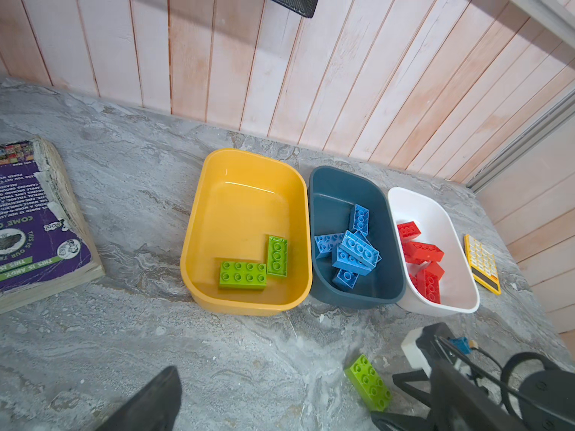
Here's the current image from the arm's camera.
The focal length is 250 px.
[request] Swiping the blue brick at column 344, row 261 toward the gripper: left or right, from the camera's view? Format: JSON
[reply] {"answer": "left"}
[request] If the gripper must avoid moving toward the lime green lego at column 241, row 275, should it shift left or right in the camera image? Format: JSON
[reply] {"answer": "right"}
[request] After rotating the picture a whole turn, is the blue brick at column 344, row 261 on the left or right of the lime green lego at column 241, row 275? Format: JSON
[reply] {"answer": "right"}
